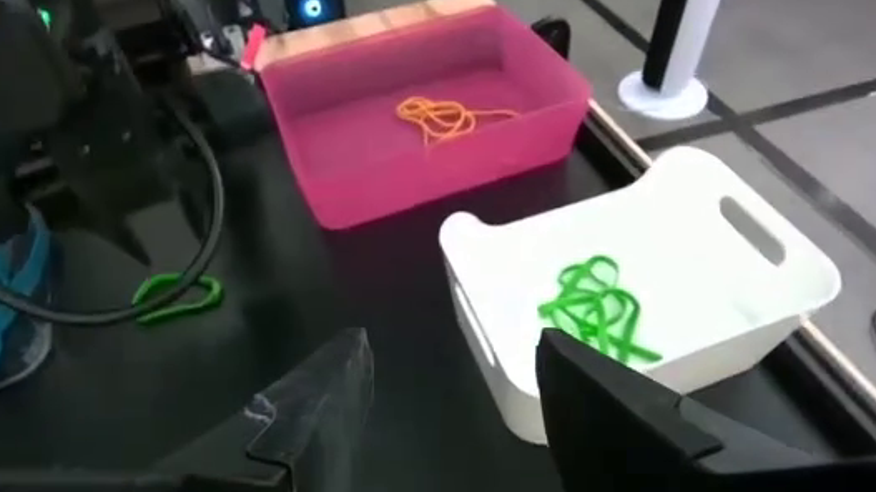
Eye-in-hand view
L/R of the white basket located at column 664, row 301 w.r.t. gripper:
right
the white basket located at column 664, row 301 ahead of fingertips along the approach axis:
9.6 inches
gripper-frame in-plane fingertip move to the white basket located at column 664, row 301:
right 6.4 inches, then down 3.9 inches
